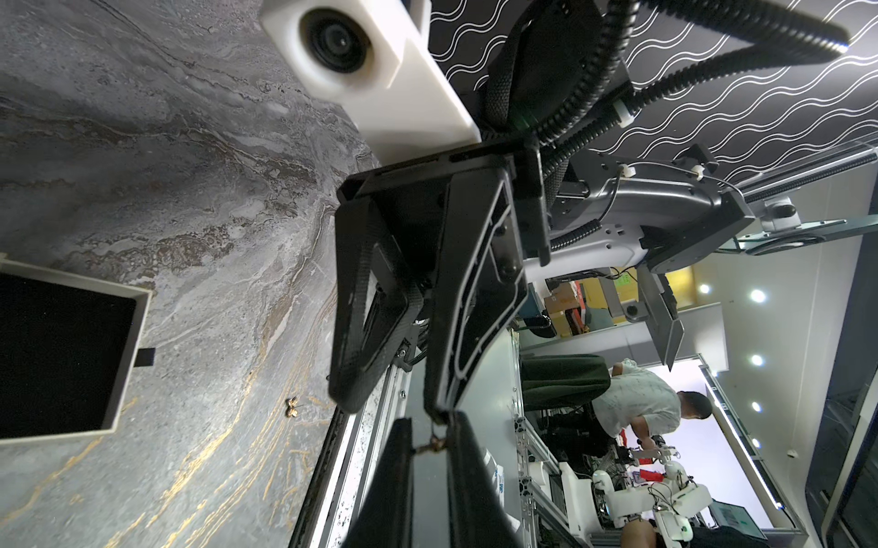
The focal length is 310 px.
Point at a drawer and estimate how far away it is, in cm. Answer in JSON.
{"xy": [136, 328], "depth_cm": 18.4}
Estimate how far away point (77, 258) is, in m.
0.190
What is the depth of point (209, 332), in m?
0.238
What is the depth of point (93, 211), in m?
0.202
